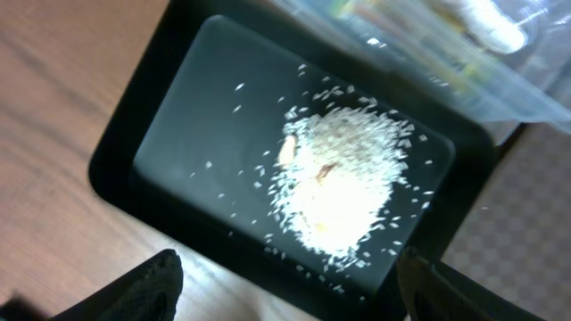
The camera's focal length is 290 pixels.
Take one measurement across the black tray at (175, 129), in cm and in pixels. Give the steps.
Physical size ≈ 27.1 cm
Opposite edges: (134, 76), (447, 244)
Size in the image = √((447 − 134)² + (244 − 76)²) = 355 px
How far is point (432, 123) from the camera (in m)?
0.240
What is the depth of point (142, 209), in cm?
23.7
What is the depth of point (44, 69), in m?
0.260
